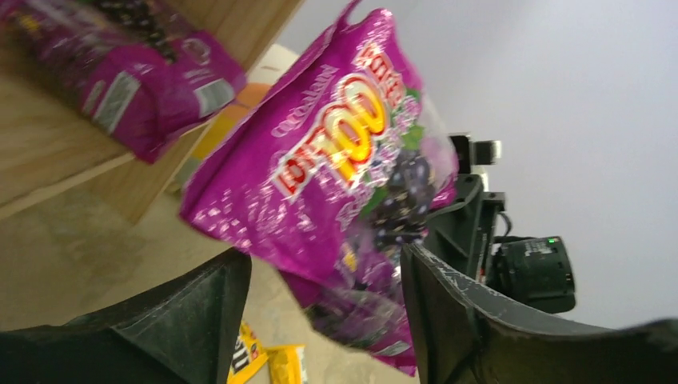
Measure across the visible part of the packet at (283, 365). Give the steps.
Physical size ≈ 4.9 cm
Edge pixels: (269, 367), (305, 363)
Apparent size = √((305 - 269)² + (367 - 363)²) = 36 px
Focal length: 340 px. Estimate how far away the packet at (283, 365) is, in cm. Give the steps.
Depth = focal length · physical size / apparent size = 340 · 4.9 / 36 = 46.3 cm
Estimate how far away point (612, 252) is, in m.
0.586
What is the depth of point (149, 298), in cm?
8.7
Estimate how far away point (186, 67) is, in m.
0.253
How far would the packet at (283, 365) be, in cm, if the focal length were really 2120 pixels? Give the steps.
Depth = focal length · physical size / apparent size = 2120 · 4.9 / 36 = 288.6 cm
